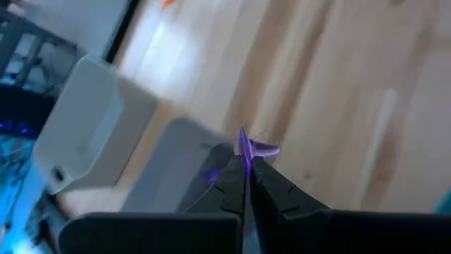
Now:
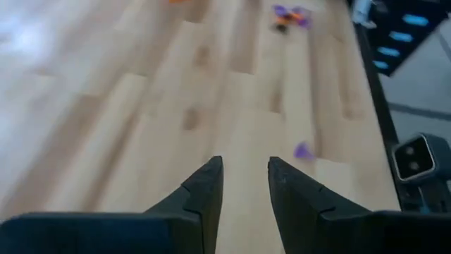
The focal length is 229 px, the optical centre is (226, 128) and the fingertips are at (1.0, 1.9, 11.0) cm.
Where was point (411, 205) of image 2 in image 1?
out of view
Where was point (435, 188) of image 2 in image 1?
out of view
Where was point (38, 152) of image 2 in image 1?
[250, 49]
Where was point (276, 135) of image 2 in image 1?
out of view
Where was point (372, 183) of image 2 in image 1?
out of view
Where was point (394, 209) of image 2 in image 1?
out of view
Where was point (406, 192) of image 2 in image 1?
out of view
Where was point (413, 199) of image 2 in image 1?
out of view
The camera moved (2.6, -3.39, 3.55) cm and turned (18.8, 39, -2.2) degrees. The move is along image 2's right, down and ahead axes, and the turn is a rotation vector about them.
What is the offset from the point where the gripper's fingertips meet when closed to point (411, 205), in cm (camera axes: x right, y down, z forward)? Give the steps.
In image 1: out of view, so can't triangulate
Depth ≈ 24.3 cm
Right of the camera ≈ 19.8 cm
Down from the camera ≈ 8.3 cm
Offset = (right, down, depth) - fingertips = (19.8, 8.3, 24.3) - (1.0, 1.9, 11.0) = (18.8, 6.4, 13.3) cm
Between the fingers? no
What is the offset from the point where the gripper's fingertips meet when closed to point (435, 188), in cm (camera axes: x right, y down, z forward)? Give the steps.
In image 1: out of view, so can't triangulate
Depth ≈ 22.4 cm
Right of the camera ≈ 20.6 cm
Down from the camera ≈ 5.9 cm
Offset = (right, down, depth) - fingertips = (20.6, 5.9, 22.4) - (1.0, 1.9, 11.0) = (19.6, 4.0, 11.4) cm
Between the fingers? no
